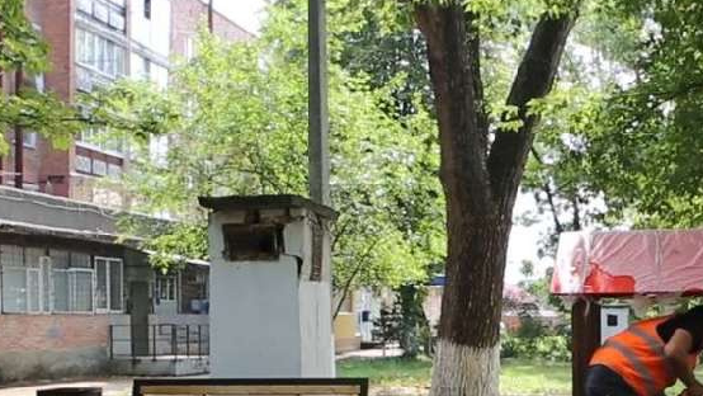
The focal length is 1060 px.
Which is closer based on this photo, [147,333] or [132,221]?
[132,221]

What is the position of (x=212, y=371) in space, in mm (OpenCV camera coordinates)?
(-1314, 1664, 10342)

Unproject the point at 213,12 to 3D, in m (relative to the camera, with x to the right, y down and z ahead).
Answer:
(-6.71, -9.20, 55.57)

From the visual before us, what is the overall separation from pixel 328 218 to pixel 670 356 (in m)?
5.09

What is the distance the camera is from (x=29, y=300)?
27782 mm

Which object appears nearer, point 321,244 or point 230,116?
point 321,244

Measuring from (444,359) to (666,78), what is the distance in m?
6.60

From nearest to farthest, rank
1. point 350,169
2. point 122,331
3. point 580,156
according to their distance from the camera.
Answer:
point 580,156 → point 350,169 → point 122,331

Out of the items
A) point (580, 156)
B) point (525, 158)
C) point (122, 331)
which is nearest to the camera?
point (580, 156)

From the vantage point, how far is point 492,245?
46.1 ft

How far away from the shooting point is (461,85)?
46.2ft

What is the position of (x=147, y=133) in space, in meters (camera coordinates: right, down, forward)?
(-2.25, -0.70, 12.47)

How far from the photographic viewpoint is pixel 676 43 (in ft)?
29.7

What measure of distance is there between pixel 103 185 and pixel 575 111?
86.1 feet

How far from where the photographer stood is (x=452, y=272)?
1414 centimetres

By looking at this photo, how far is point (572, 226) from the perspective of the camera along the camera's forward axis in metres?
33.0

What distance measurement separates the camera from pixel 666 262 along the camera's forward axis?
6.21m

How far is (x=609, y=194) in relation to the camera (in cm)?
972

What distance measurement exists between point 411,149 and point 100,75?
2413cm

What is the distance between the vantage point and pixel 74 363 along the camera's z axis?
95.0 ft

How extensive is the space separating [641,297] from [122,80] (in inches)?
742

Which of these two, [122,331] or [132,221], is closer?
[132,221]

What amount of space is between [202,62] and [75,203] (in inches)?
329
